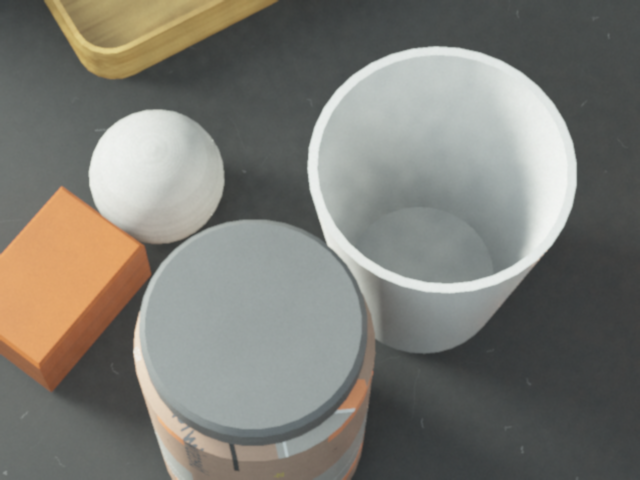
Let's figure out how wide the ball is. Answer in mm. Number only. 51
